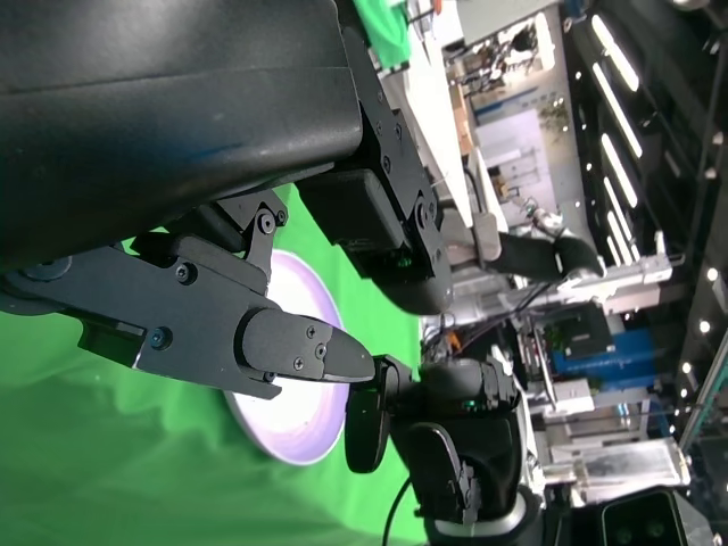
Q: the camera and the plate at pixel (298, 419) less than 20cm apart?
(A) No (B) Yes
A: (A) No
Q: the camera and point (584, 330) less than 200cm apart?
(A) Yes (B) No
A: (B) No
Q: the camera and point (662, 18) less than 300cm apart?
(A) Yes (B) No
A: (B) No
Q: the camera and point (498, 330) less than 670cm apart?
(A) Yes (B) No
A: (A) Yes
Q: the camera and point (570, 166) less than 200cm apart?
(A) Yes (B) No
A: (B) No
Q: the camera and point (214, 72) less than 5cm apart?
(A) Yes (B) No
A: (B) No
